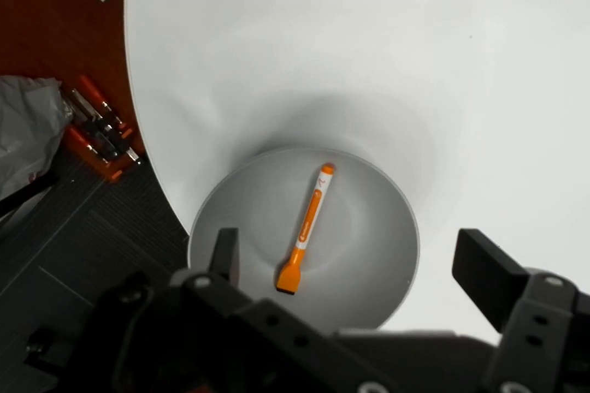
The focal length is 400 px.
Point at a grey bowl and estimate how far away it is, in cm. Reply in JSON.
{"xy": [360, 260], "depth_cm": 35.0}
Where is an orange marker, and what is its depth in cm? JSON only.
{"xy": [290, 276], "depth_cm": 35.7}
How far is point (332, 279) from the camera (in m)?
0.360
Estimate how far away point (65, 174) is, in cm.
109.8
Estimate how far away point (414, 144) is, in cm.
33.9
